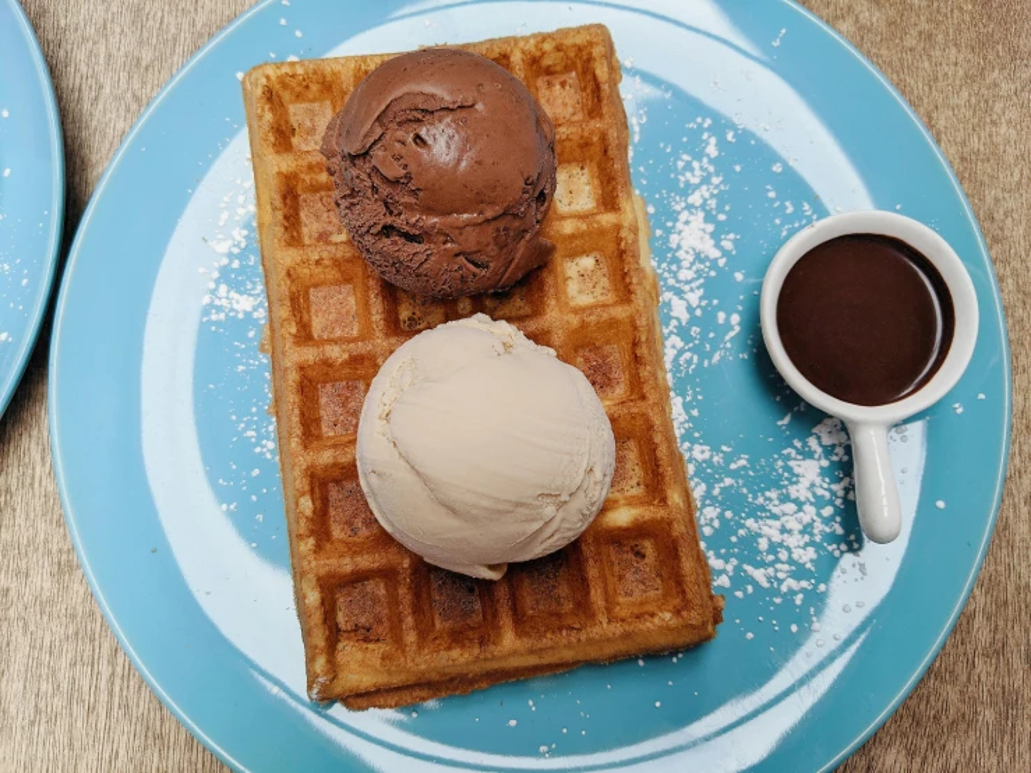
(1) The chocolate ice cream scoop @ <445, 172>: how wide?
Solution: 6.0 centimetres.
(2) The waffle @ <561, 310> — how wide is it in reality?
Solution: 10.7 centimetres.
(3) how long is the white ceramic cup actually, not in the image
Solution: 8.9 centimetres.
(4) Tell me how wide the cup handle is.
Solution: 1.0 centimetres.
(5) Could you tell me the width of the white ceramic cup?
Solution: 5.4 centimetres.
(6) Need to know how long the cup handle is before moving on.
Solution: 3.2 centimetres.
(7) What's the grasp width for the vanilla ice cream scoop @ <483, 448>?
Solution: 6.3 centimetres.
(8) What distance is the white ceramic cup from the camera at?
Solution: 23.2 centimetres.
